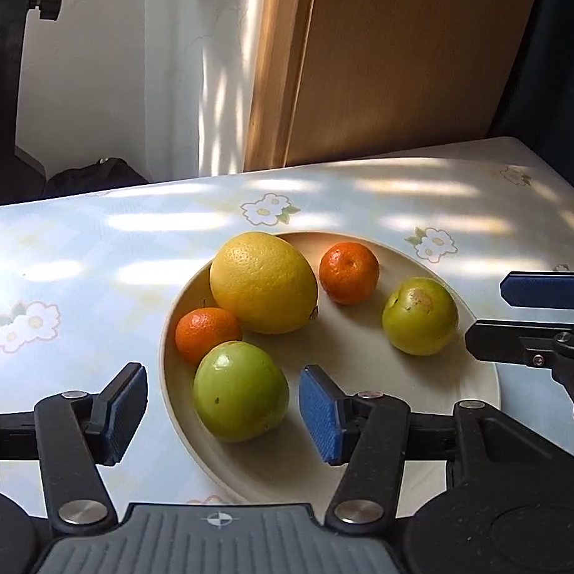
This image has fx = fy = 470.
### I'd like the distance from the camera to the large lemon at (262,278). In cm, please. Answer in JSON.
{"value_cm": 24.5}

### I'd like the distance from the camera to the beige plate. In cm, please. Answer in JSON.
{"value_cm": 21.9}

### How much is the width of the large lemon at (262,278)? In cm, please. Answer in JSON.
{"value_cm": 6.3}

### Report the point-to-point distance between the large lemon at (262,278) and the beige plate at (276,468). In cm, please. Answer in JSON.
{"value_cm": 9.9}

